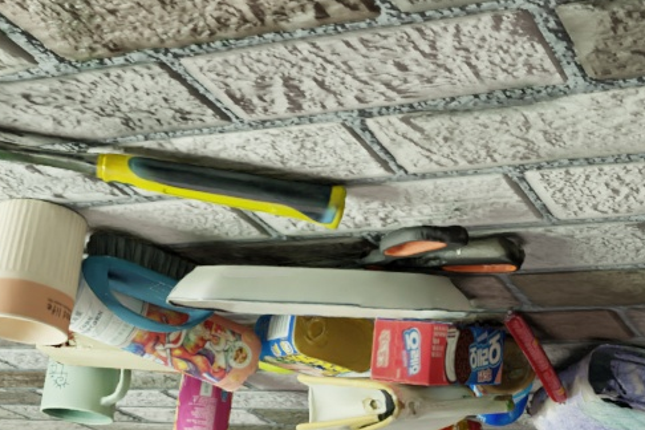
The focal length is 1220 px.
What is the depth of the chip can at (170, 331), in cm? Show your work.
Edges: (78, 288), (258, 356)
Real span parallel to the image plane ~ 18.6 cm
Apparent span = sqrt((258 - 78)**2 + (356 - 288)**2) = 192 px
Depth = focal length * real span / apparent span = 1220 * 18.6 / 192 = 118.2 cm
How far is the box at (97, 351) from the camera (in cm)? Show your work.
Edges: (47, 357), (171, 368)
Real span parallel to the image plane ~ 13.2 cm
Apparent span = sqrt((171 - 47)**2 + (368 - 357)**2) = 124 px
Depth = focal length * real span / apparent span = 1220 * 13.2 / 124 = 129.9 cm
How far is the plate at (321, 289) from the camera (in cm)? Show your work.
Edges: (169, 295), (474, 304)
Real span parallel to the image plane ~ 26.3 cm
Apparent span = sqrt((474 - 169)**2 + (304 - 295)**2) = 305 px
Depth = focal length * real span / apparent span = 1220 * 26.3 / 305 = 105.2 cm
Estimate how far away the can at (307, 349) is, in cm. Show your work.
Edges: (254, 330), (373, 336)
Real span parallel to the image plane ~ 12.0 cm
Apparent span = sqrt((373 - 254)**2 + (336 - 330)**2) = 119 px
Depth = focal length * real span / apparent span = 1220 * 12.0 / 119 = 123.0 cm
